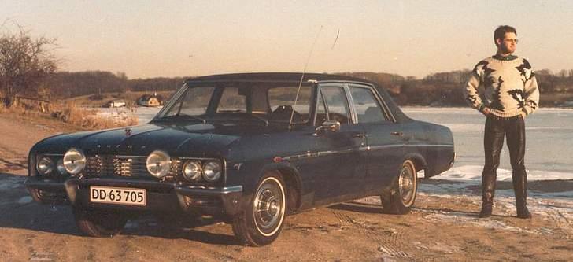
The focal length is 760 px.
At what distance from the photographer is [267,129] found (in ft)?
22.1

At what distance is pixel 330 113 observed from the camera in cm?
748

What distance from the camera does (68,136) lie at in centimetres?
674

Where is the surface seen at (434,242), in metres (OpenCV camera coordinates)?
(1.31, 0.99, 6.73)

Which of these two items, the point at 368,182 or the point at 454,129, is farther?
the point at 454,129

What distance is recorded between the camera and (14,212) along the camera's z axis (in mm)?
8453

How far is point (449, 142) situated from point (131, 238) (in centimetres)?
440

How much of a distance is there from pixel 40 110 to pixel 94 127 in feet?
18.5

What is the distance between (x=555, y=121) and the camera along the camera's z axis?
119ft

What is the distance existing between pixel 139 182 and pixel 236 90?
1934mm

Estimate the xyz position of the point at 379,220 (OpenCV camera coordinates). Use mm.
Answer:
(991, 953, 8109)

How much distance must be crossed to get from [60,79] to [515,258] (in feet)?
92.7

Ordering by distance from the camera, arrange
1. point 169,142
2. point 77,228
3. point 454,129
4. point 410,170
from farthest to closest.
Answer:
point 454,129, point 410,170, point 77,228, point 169,142

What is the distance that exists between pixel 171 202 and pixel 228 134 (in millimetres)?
785

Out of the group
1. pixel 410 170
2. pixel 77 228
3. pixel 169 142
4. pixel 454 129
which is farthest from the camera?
pixel 454 129

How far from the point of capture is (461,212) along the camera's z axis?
8.77 meters

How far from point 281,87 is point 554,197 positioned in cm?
483

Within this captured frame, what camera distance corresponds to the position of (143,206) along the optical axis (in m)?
5.98

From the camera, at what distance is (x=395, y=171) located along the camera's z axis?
8.34m

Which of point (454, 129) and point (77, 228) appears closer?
point (77, 228)

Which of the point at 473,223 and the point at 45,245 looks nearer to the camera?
the point at 45,245

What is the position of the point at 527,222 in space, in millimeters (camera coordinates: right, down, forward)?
(2513, 951, 7949)

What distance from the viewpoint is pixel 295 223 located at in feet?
25.2
